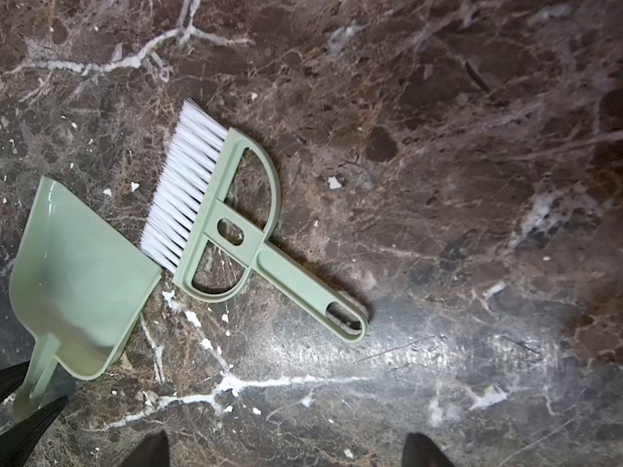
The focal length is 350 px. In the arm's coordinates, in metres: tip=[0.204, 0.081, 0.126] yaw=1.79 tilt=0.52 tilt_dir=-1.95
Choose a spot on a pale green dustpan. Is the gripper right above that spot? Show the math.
Pale green dustpan: pixel (83, 279)
Going straight down, the gripper lands at: (364, 316)
Offset right in the image ≈ -0.239 m
Offset up in the image ≈ -0.004 m
Image right, in the arm's axes = (cos(yaw), sin(yaw)) = (cos(1.79), sin(1.79)) = (-0.217, 0.976)
Image up, in the arm's axes = (-sin(yaw), cos(yaw)) = (-0.976, -0.217)
Move = offset right × image right + offset up × image up = -0.239 × (-0.217, 0.976) + (-0.004) × (-0.976, -0.217) = (0.056, -0.232) m
Target = tip + move = (0.204, 0.081) + (0.056, -0.232) = (0.260, -0.151) m
Distance to move = √(0.056² + (-0.232)²) = 0.239 m
Lined up (within 0.02 m)? 0.239 ≥ 0.02, so no
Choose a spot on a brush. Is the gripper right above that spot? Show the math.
Brush: pixel (189, 209)
Going straight down, the gripper lands at: (364, 316)
Offset right in the image ≈ -0.118 m
Offset up in the image ≈ 0.054 m
Image right, in the arm's axes = (cos(yaw), sin(yaw)) = (cos(1.79), sin(1.79)) = (-0.217, 0.976)
Image up, in the arm's axes = (-sin(yaw), cos(yaw)) = (-0.976, -0.217)
Move = offset right × image right + offset up × image up = -0.118 × (-0.217, 0.976) + 0.054 × (-0.976, -0.217) = (-0.027, -0.127) m
Target = tip + move = (0.204, 0.081) + (-0.027, -0.127) = (0.177, -0.046) m
Distance to move = √((-0.027)² + (-0.127)²) = 0.130 m
Lined up (within 0.02 m)? 0.130 ≥ 0.02, so no
